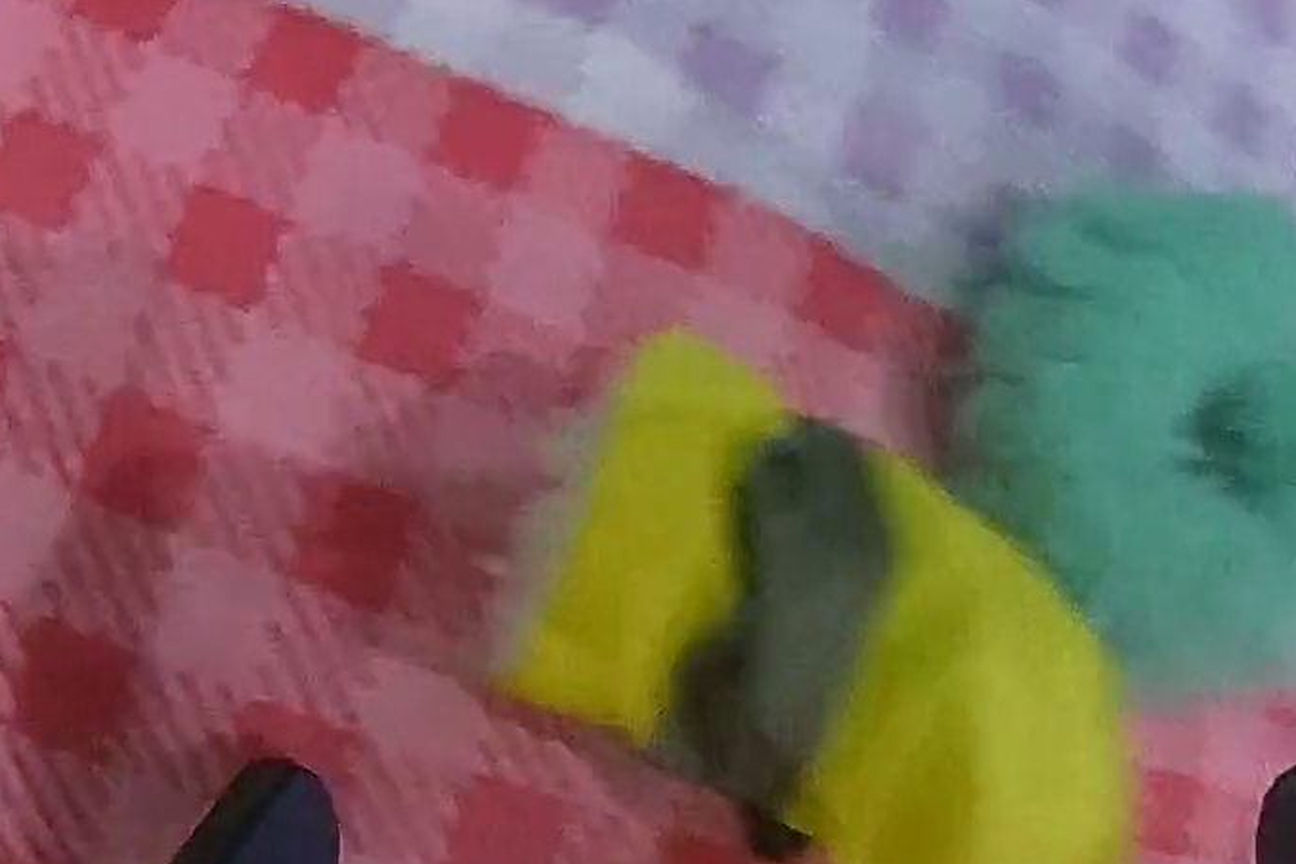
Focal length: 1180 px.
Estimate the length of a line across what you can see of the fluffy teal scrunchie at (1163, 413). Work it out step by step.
Actual size ≈ 7.3 cm
Edge pixels: (1166, 192), (1166, 702)
Size in pixels = 702 − 192 = 510 px
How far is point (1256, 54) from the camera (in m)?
0.218
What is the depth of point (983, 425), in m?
0.156
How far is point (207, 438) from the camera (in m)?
0.121
